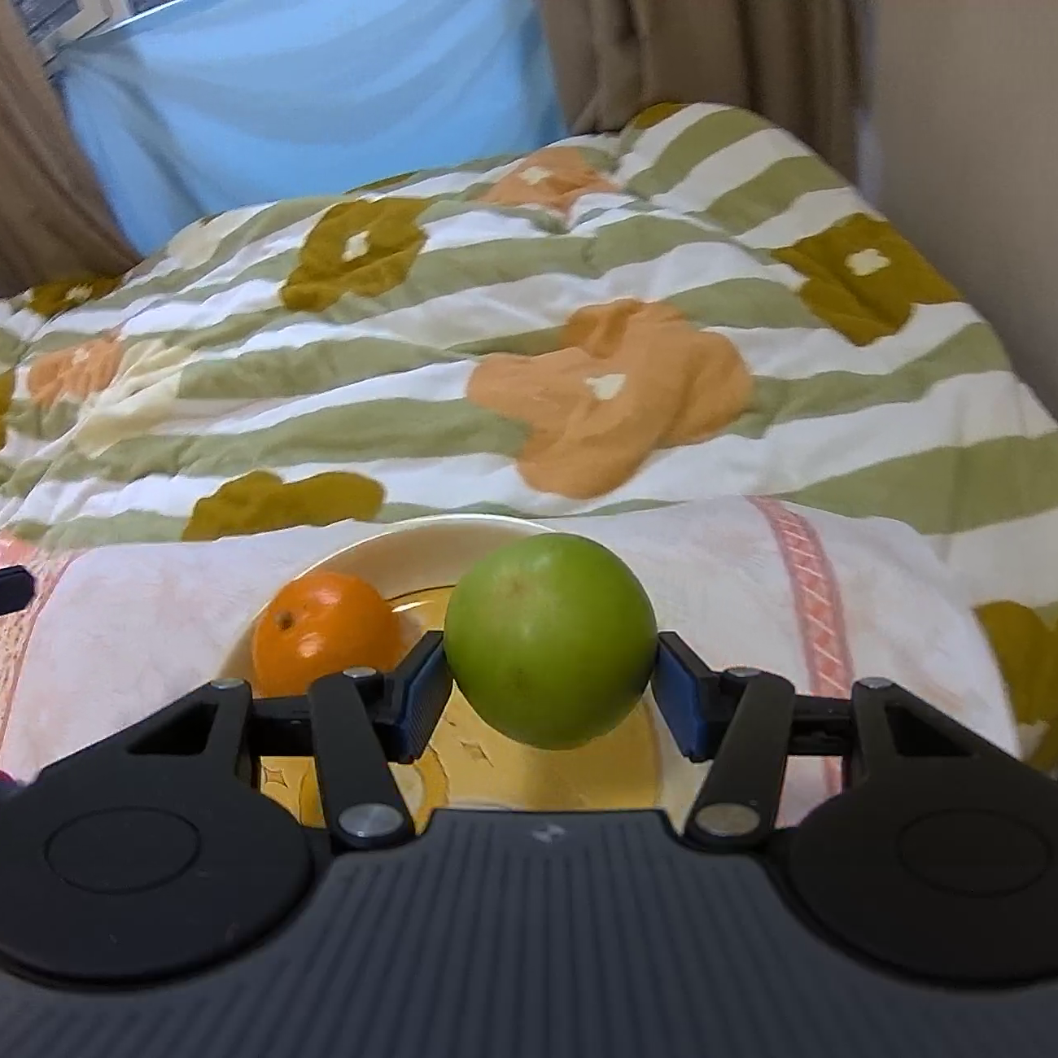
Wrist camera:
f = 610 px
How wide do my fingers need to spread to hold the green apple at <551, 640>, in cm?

around 4.4 centimetres

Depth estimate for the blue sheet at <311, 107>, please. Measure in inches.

around 41.8 inches

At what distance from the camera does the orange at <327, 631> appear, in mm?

around 196 millimetres

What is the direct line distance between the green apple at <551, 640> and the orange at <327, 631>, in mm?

around 114 millimetres

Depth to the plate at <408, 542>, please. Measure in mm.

around 243 millimetres

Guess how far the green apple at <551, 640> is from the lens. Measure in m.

around 0.114 metres

